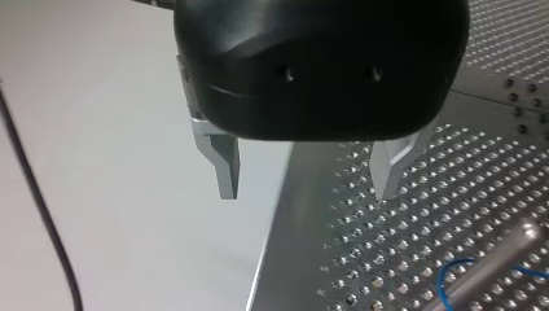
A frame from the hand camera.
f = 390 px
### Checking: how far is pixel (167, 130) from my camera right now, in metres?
0.418

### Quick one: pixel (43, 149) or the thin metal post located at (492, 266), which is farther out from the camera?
pixel (43, 149)

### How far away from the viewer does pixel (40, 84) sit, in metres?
0.439

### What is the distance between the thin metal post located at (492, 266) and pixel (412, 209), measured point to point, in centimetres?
17.7

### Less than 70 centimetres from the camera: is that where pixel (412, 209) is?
yep

